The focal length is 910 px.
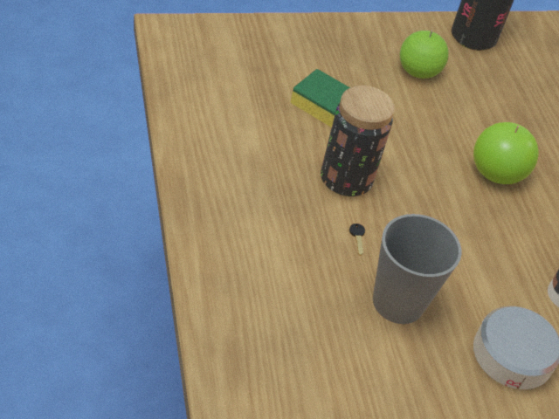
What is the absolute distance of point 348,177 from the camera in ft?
3.464

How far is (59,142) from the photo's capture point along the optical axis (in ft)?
6.731

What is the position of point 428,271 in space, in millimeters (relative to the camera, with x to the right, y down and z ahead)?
(159, 66, 977)

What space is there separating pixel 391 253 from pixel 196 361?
23.7 cm

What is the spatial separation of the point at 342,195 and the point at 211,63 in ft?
0.914

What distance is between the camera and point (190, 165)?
3.557ft

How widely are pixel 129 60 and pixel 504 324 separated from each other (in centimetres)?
153.7

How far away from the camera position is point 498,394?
3.057ft

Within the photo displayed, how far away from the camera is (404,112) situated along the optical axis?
1203 millimetres

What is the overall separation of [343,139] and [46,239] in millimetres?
1018

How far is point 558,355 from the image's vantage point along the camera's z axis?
932mm

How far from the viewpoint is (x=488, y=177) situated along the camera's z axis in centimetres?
111.6

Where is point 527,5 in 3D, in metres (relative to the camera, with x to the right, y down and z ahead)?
(0.723, -0.594, 2.677)

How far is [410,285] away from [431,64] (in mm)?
412

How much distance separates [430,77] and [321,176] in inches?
10.03

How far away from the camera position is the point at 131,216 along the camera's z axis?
1939 millimetres

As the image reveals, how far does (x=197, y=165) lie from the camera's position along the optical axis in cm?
108.6

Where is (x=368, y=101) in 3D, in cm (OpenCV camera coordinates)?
(9.8, -11.9, 101.3)
